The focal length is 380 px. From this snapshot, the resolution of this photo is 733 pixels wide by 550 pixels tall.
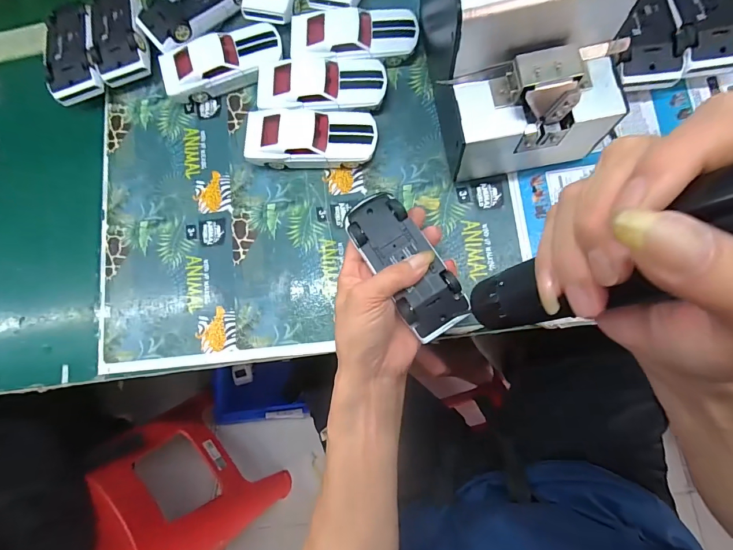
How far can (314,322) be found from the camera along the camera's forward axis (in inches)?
14.44

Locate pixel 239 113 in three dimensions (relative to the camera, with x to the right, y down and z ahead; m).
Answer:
(-0.139, -0.176, 0.412)

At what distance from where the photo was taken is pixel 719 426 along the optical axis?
0.649 ft

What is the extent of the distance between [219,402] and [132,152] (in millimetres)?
816

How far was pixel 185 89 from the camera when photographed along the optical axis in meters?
0.40

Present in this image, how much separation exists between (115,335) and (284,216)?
21.4cm

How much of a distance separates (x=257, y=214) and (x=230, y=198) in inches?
1.38

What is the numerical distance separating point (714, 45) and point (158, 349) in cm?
57.9

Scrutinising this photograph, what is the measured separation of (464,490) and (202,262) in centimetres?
38.0

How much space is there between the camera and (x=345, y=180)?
38.6 cm

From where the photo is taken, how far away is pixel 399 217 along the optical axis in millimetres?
319

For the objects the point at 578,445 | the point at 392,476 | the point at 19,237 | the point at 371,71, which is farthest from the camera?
the point at 578,445

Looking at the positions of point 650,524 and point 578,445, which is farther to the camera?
point 578,445

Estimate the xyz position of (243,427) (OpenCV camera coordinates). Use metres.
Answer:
(-0.333, 0.412, 1.019)

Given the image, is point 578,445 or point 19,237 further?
point 578,445

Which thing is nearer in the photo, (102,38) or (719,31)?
(719,31)

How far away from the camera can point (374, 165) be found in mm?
385

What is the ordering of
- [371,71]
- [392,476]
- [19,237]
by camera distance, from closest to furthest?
[392,476], [371,71], [19,237]

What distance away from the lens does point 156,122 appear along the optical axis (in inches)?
16.48

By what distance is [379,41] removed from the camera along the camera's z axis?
0.38 m

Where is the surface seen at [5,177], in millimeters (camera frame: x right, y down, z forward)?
(-412, -111, 431)

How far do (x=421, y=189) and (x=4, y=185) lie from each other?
470 millimetres

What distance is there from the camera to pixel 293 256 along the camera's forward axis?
0.38 meters
